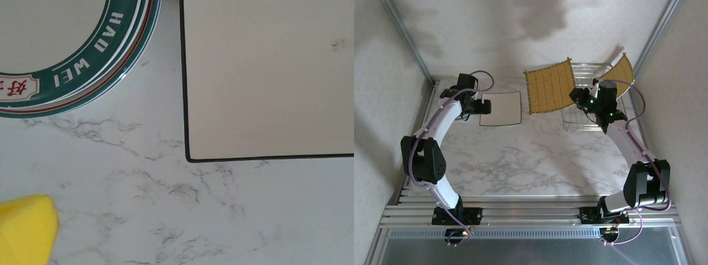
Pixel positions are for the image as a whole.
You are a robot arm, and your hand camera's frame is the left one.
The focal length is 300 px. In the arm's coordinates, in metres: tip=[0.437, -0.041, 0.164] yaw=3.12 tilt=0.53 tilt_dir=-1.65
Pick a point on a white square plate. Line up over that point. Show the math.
White square plate: pixel (312, 46)
Where the gripper would land: (202, 160)
Offset right in the picture ~ 0.089 m
Offset up in the picture ~ 0.093 m
Picture right, in the arm's axes = (cos(yaw), sin(yaw)) = (cos(3.12), sin(3.12)) = (-1.000, 0.022)
Picture up, in the arm's axes = (-sin(yaw), cos(yaw)) = (-0.022, -1.000)
Move = offset right * picture right + offset up * picture up = 0.089 * (-1.000, 0.022) + 0.093 * (-0.022, -1.000) = (-0.091, -0.091) m
Goal = tip + move = (0.437, -0.041) + (-0.091, -0.091) = (0.346, -0.132) m
Length of the move = sqrt((-0.091)**2 + (-0.091)**2) = 0.129 m
Lined up before the move (within 0.02 m)? 0.129 >= 0.02, so no
